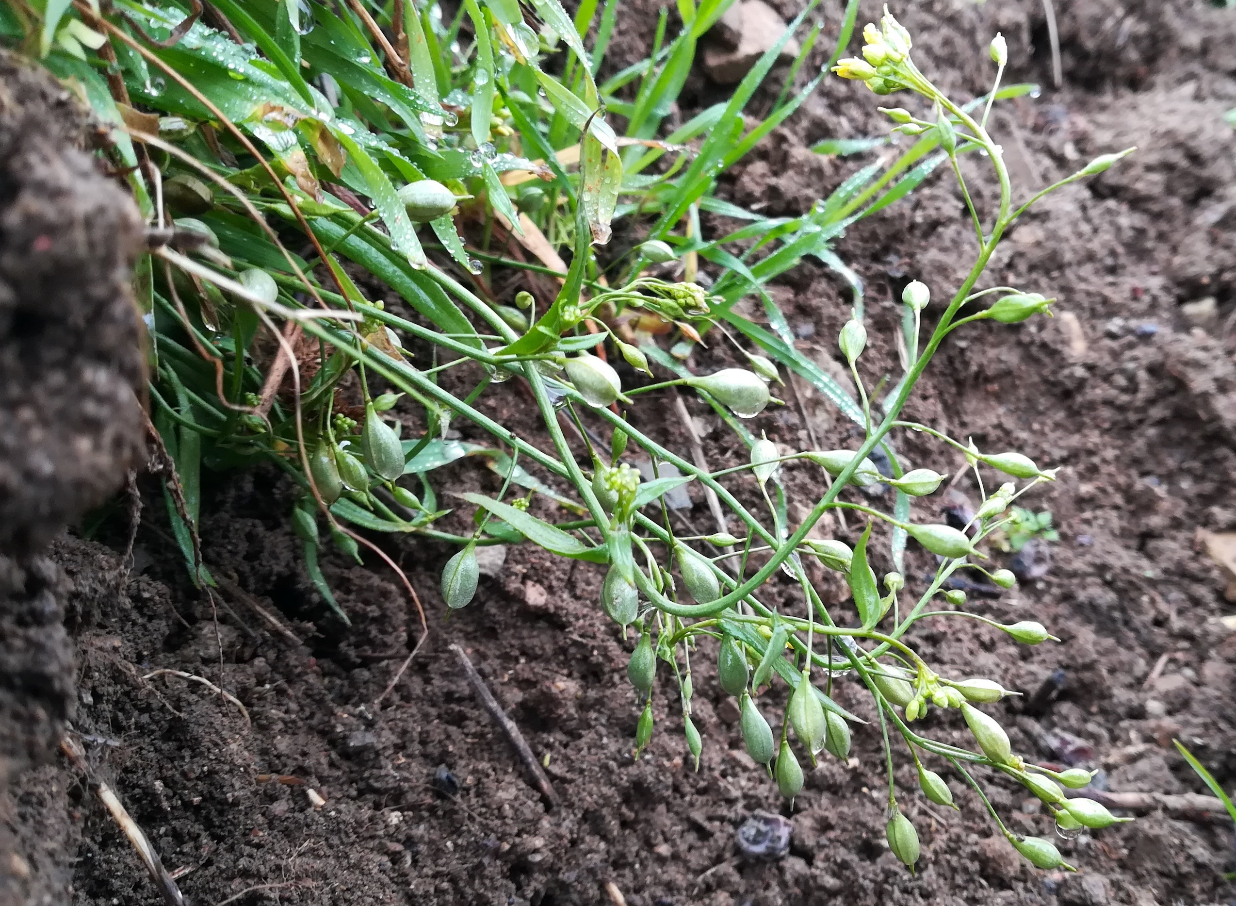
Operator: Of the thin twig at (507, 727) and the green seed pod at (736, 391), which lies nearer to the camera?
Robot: the green seed pod
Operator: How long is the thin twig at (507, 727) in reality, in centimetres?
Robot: 2.5 cm
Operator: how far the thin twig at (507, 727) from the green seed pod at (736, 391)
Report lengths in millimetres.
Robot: 56 mm
